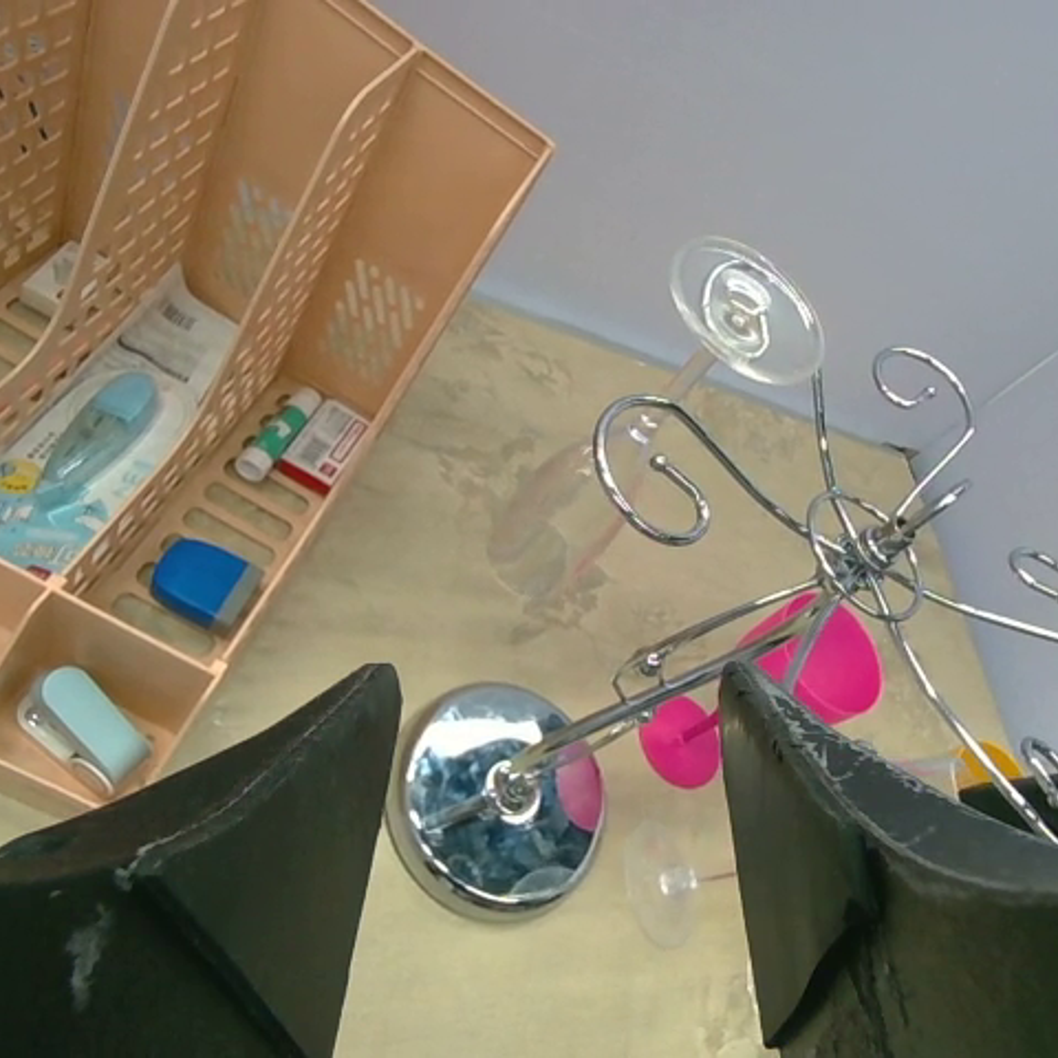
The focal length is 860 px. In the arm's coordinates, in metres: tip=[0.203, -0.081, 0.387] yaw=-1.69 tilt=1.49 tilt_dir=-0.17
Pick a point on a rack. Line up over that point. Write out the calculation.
Rack: pixel (860, 552)
Spot straight below the gripper: (173, 994)
Gap right in the image ≈ 0.150 m
Gap up in the image ≈ 0.114 m
Image right, in the arm's axes = (cos(yaw), sin(yaw)) = (cos(-1.69), sin(-1.69)) = (-0.119, -0.993)
Image up, in the arm's axes = (-sin(yaw), cos(yaw)) = (0.993, -0.119)
Move = gap right · image right + gap up · image up = 0.150 · (-0.119, -0.993) + 0.114 · (0.993, -0.119) = (0.095, -0.163) m
Target = tip + move = (0.203, -0.081) + (0.095, -0.163) = (0.298, -0.244) m
Length of the move = √(0.095² + (-0.163)²) = 0.189 m
Already lined up (within 0.02 m)? 0.189 ≥ 0.02, so no
